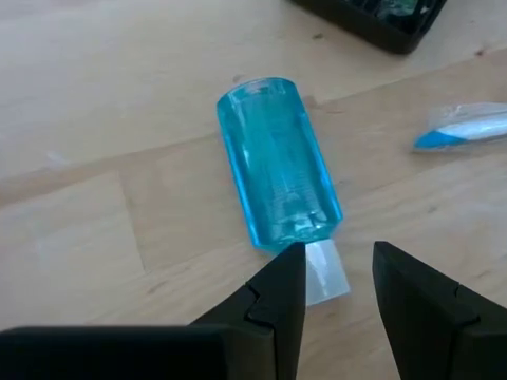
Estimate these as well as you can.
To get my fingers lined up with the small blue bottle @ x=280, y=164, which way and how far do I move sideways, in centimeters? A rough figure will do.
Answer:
Maybe 2 cm left.
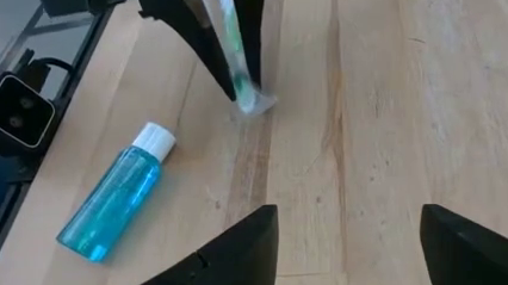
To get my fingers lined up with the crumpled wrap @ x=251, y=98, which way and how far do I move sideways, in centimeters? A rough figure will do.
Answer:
Maybe 5 cm left.
